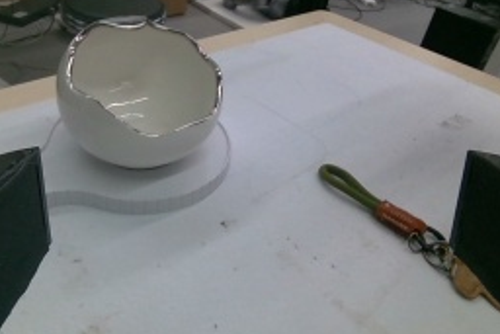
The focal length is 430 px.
Width of the eggshell bowl greater than 60 millimetres? True or false? Answer: true
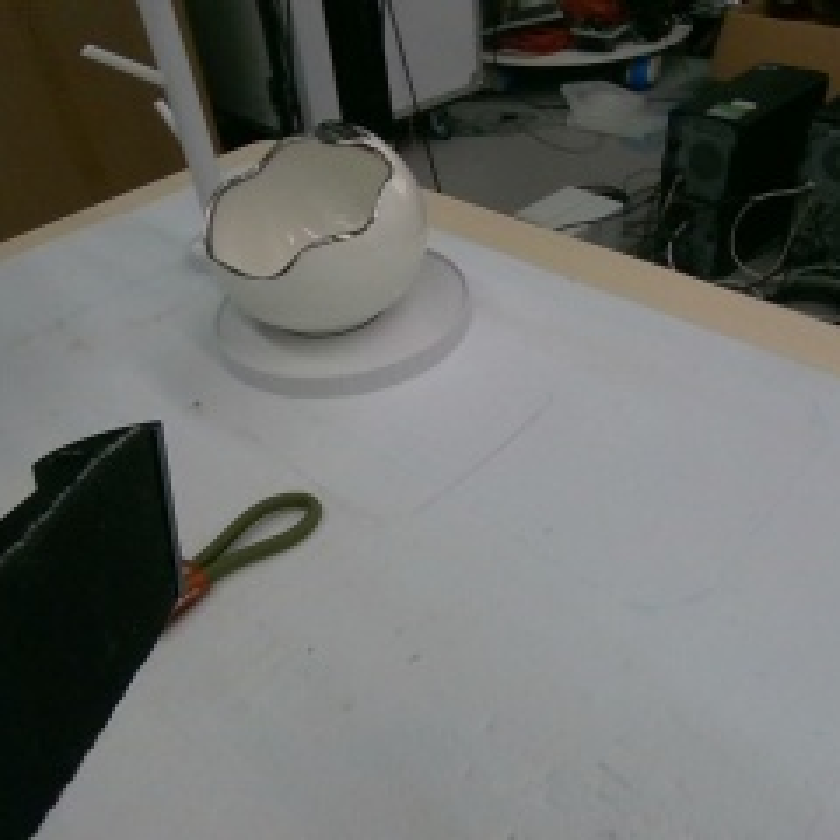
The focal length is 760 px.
Width of the white eggshell-shaped bowl greater than 68 millimetres? True or false? Answer: true
